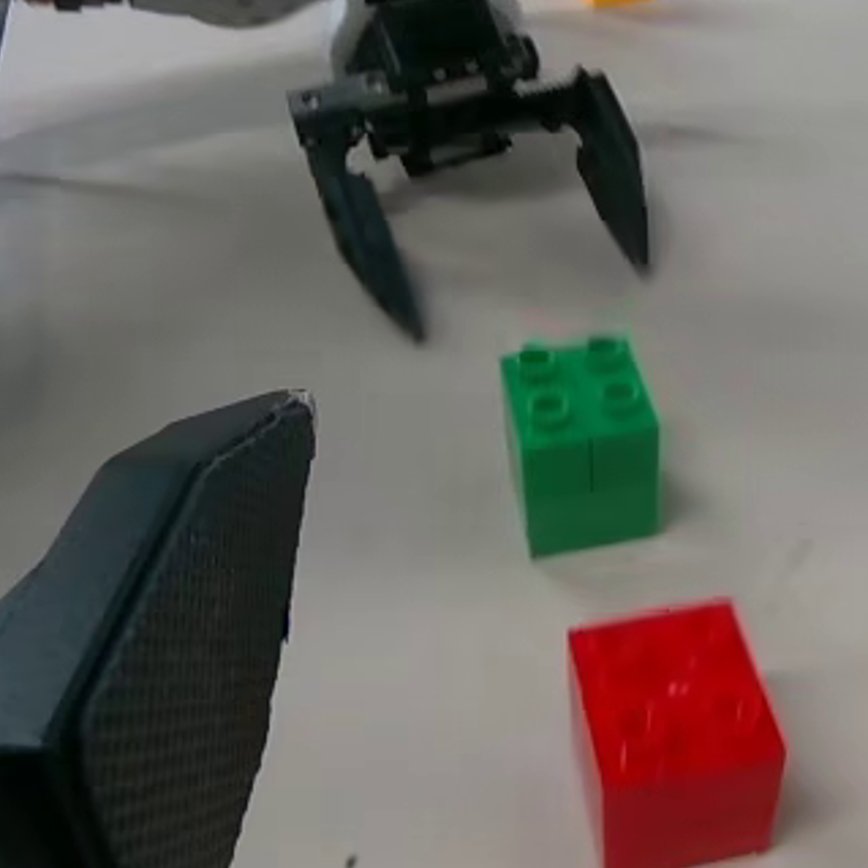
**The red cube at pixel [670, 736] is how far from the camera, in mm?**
163 millimetres

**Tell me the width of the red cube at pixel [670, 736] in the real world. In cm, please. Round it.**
3 centimetres

